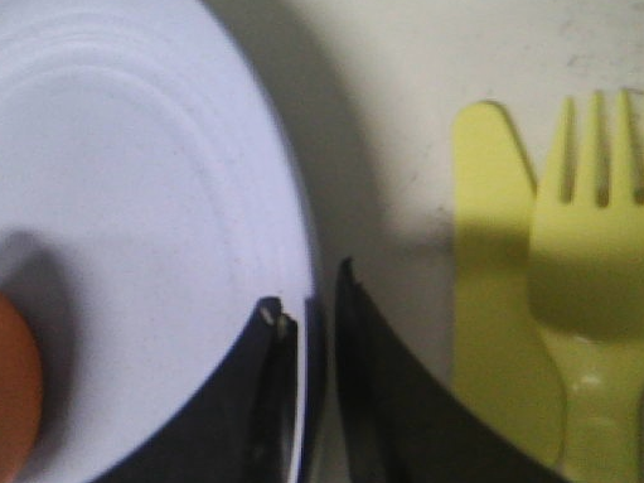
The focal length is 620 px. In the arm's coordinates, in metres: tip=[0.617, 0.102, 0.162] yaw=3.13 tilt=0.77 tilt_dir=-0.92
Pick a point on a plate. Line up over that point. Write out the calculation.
Plate: at (96, 163)
Where the gripper would land: (316, 341)
Gap right in the image ≈ -0.078 m
Gap up in the image ≈ 0.047 m
Image right, in the arm's axes = (cos(yaw), sin(yaw)) = (cos(3.13), sin(3.13)) = (-1.000, 0.012)
Image up, in the arm's axes = (-sin(yaw), cos(yaw)) = (-0.012, -1.000)
Move = gap right × image right + gap up × image up = -0.078 × (-1.000, 0.012) + 0.047 × (-0.012, -1.000) = (0.077, -0.048) m
Target = tip + move = (0.617, 0.102) + (0.077, -0.048) = (0.694, 0.054) m
Distance to move = √(0.077² + (-0.048)²) = 0.091 m
Lined up to begin with (within 0.02 m)? 0.091 ≥ 0.02, so no
